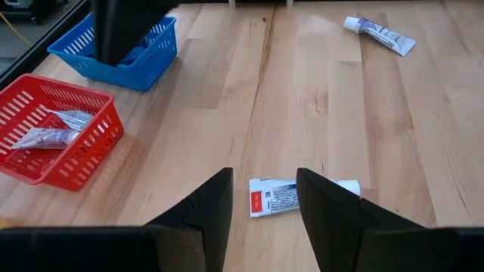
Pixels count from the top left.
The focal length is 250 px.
[request] Compute the distance along the gripper's forward axis from the finger tips to the white toothpaste tube at pixel <398, 42>.
[reply] About 27.3 centimetres
[request] What's the sideways correction so the jaws line up with the white toothpaste tube at pixel <398, 42>?
[reply] Right 20.8 centimetres
